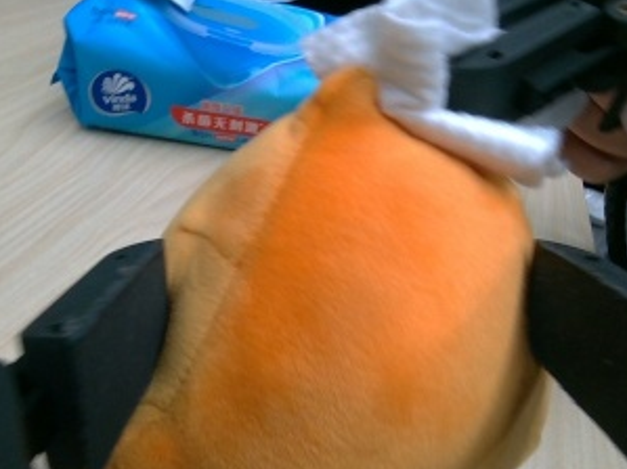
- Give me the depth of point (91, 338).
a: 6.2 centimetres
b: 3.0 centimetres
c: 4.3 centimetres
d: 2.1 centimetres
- a
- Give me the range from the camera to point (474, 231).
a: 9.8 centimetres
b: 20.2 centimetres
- a
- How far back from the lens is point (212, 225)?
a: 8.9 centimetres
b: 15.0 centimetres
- a
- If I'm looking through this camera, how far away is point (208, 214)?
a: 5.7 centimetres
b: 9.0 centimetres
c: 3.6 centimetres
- b
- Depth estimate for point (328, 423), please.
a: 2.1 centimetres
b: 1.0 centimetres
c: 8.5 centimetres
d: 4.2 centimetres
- c
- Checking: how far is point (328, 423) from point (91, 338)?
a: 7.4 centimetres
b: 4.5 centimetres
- b
